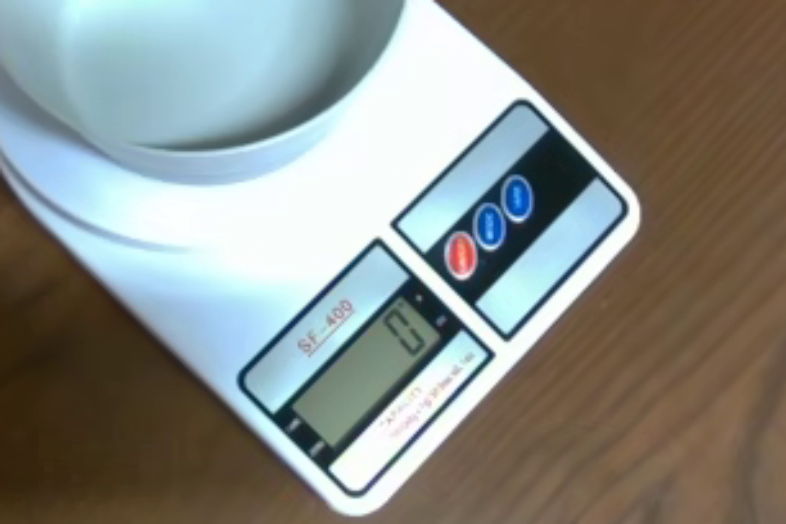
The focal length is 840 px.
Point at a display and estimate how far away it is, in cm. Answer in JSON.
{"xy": [396, 340], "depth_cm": 27.3}
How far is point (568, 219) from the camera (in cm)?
28.6
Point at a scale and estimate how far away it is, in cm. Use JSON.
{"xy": [353, 283], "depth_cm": 27.3}
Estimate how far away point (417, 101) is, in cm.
28.4
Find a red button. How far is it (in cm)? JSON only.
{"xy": [461, 245], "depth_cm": 28.0}
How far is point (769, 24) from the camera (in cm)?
32.5
